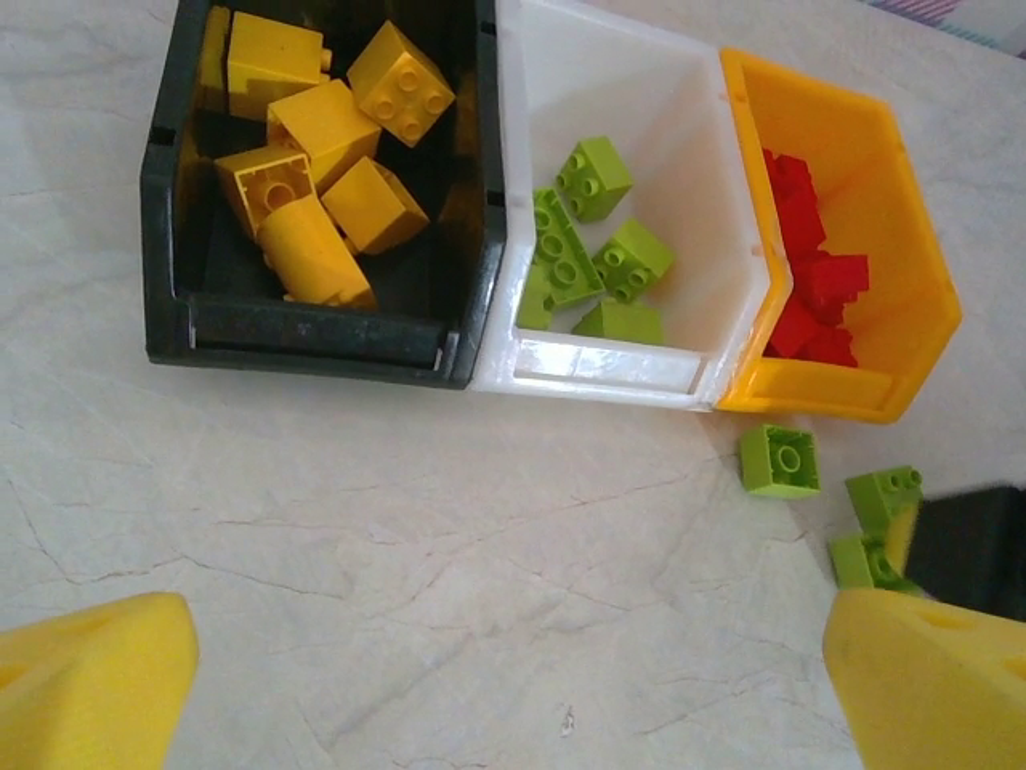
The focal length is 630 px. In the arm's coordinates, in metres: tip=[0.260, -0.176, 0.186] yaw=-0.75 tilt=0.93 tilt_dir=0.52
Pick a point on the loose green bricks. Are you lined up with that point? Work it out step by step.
Loose green bricks: at (779, 461)
Where the gripper would land, going straight down: (340, 651)
Error right in the image ~ 0.201 m
Error up in the image ~ 0.086 m
Image right, in the arm's axes = (cos(yaw), sin(yaw)) = (cos(-0.75), sin(-0.75)) = (0.732, -0.682)
Image up, in the arm's axes = (-sin(yaw), cos(yaw)) = (0.682, 0.732)
Move = error right * image right + error up * image up = 0.201 * (0.732, -0.682) + 0.086 * (0.682, 0.732) = (0.206, -0.074) m
Target = tip + move = (0.260, -0.176) + (0.206, -0.074) = (0.466, -0.250) m
Distance to move = sqrt(0.206**2 + (-0.074)**2) = 0.219 m
Lined up (within 0.02 m)? 0.219 >= 0.02, so no
